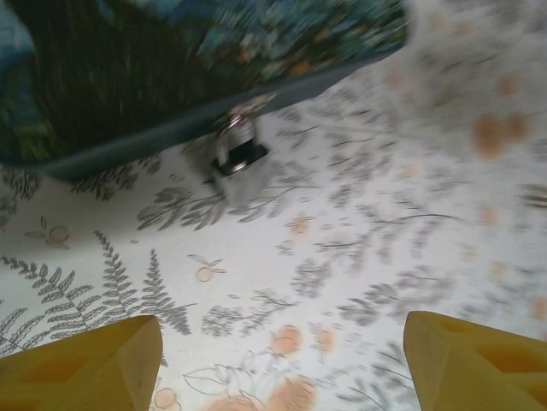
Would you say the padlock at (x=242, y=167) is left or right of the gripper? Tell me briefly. The padlock at (x=242, y=167) lies to the gripper's left.
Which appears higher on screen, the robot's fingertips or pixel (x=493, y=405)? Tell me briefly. The robot's fingertips are higher in the picture.
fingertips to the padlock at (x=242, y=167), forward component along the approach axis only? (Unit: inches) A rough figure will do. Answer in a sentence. For the fingertips to be even with the padlock at (x=242, y=167), the arm must advance 3 inches.
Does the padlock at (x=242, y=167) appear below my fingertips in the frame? No.
